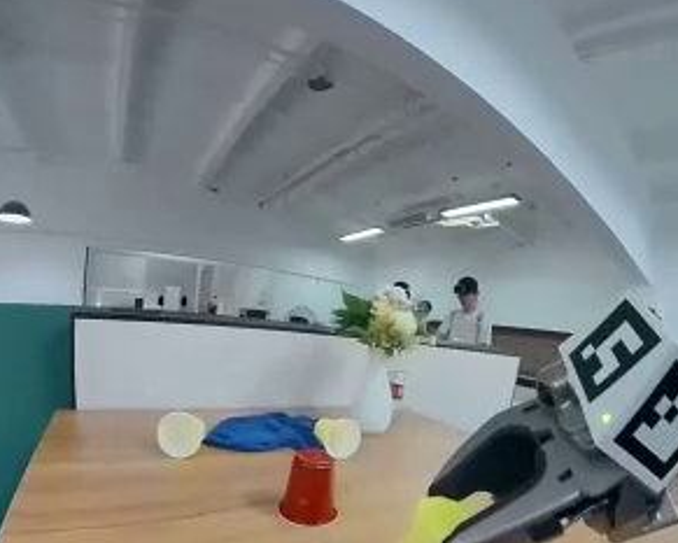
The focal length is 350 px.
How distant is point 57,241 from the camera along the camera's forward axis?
473.1 cm

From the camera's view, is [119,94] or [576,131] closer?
[576,131]

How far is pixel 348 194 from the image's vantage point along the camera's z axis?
231.00 inches

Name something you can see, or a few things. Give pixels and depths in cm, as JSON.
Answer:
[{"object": "yellow cup", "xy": [418, 537], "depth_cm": 19.2}]

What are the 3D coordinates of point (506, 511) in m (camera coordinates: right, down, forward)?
(0.105, 0.137, 0.166)

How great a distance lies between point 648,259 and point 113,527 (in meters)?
4.96

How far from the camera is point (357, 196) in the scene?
19.389ft

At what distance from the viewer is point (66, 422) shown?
525 millimetres

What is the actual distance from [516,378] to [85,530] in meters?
1.77

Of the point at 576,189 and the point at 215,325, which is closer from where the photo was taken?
the point at 215,325

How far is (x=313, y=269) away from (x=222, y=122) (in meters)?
2.90

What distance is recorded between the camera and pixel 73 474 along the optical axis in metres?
0.34

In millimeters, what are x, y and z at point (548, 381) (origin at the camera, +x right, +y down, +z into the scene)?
(136, 62, 201)

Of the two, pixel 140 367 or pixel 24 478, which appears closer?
pixel 24 478

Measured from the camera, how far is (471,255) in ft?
18.58

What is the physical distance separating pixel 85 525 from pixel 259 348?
0.63 meters

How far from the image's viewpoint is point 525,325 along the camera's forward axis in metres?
4.80

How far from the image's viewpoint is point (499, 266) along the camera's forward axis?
5292mm
